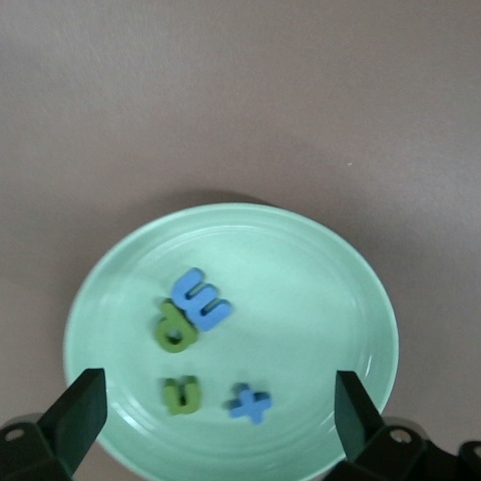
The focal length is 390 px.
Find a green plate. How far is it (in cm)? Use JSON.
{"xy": [322, 282], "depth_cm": 24.4}
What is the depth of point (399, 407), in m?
0.281
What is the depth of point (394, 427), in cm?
10.9
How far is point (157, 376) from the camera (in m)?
0.259
